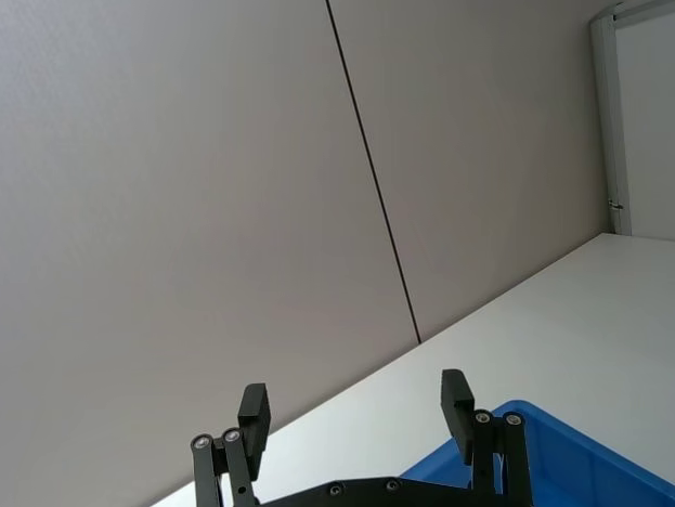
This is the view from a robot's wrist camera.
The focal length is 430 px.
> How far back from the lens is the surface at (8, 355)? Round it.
39 cm
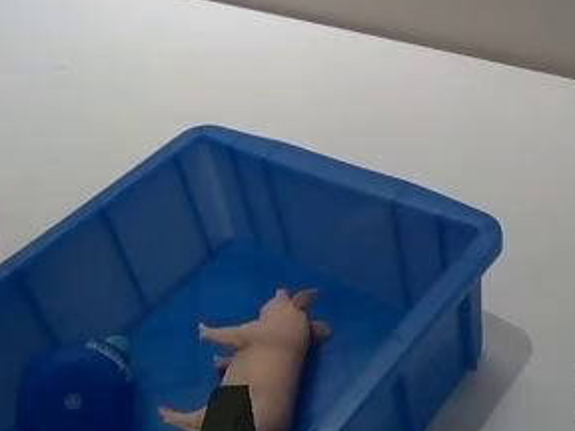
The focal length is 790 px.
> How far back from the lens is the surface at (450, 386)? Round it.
33 cm
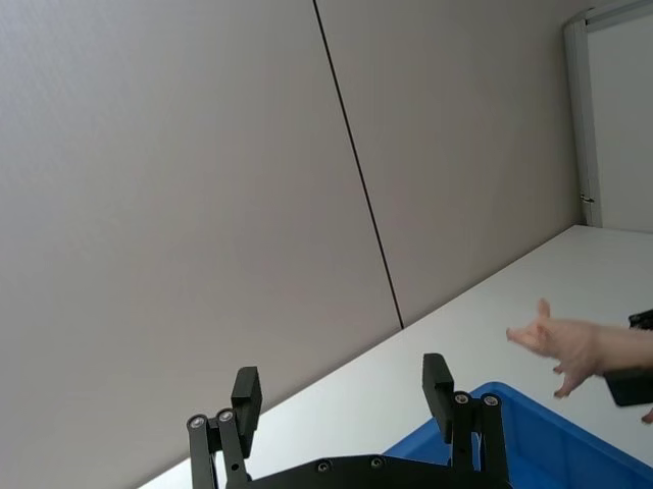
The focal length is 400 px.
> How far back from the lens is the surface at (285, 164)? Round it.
49 cm
